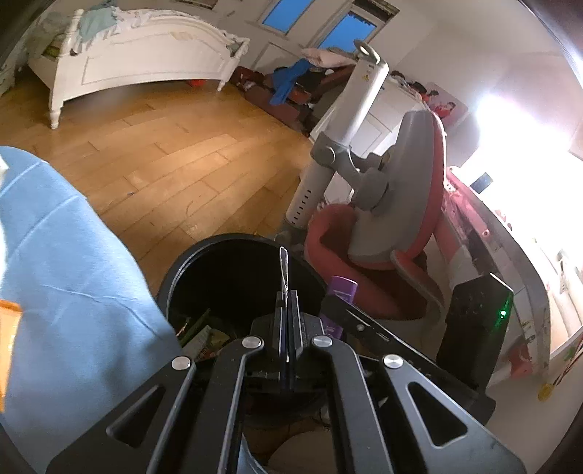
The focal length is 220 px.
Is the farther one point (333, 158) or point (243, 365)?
point (333, 158)

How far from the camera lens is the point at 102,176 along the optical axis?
70.9cm

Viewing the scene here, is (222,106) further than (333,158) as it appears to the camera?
Yes

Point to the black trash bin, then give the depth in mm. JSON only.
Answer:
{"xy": [204, 255], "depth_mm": 304}

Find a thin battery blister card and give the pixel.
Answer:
(283,263)

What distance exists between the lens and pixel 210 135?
1.349 metres

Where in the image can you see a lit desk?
[510,237]

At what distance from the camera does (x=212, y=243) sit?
30.5 centimetres

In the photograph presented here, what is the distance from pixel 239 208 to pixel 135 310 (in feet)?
3.325

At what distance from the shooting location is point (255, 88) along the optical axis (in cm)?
221.2

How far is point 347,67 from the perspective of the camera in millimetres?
1829

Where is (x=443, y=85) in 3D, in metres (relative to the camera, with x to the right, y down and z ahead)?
(1.838, -1.844, 1.633)

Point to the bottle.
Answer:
[340, 288]

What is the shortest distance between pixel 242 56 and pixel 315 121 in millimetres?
1590

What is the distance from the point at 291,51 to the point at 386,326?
10.924 ft

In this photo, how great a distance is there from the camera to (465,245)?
270mm

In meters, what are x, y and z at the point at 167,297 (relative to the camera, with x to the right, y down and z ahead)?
(-0.133, 0.060, 0.224)

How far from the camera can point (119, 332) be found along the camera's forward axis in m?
0.090

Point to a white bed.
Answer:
[146,62]

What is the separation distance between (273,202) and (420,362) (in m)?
1.218

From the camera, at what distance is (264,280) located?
16.47 inches

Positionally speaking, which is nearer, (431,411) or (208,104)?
(431,411)
